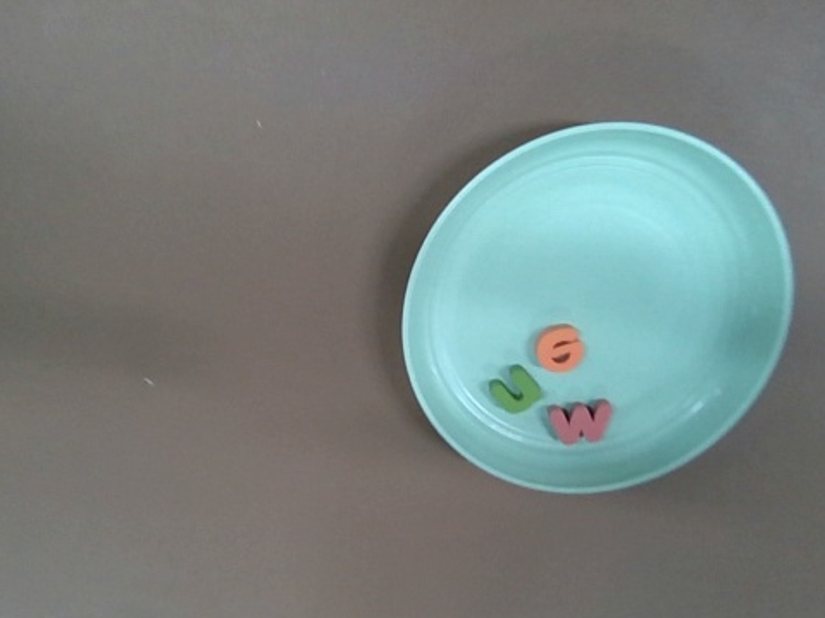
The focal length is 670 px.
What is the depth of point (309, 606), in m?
0.46
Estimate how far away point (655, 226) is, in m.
0.34
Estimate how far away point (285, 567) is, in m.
0.45
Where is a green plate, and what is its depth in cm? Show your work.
Position in the image: (596, 307)
Endpoints: (455, 450), (740, 165)
Size in the image = sqrt((740 - 455)**2 + (450 - 165)**2) = 403 px
Physical size ~ 19.8 cm
Depth = focal length * physical size / size in the image = 670 * 19.8 / 403 = 32.9 cm
